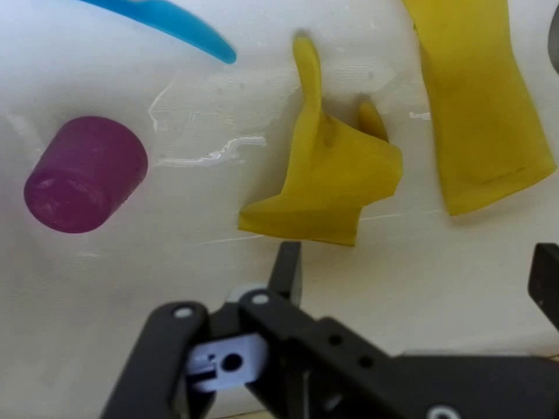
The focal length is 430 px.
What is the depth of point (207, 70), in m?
0.355
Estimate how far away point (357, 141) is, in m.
0.357
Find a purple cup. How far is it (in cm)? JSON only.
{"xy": [88, 172], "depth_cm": 30.9}
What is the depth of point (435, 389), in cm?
7.7
